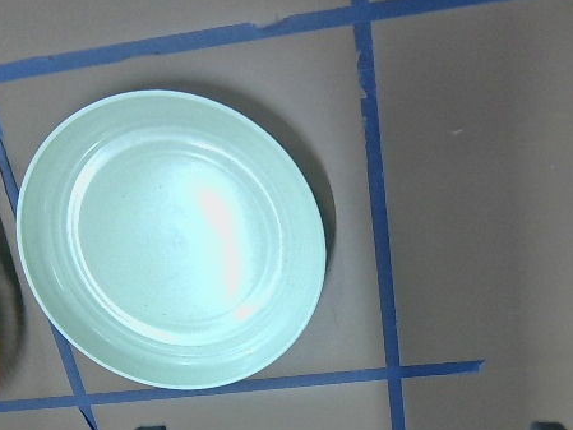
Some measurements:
Operator: What would you say the width of the pale mint plate is? Roughly is fine. Spell it out.
Robot: one hundred ninety-five millimetres
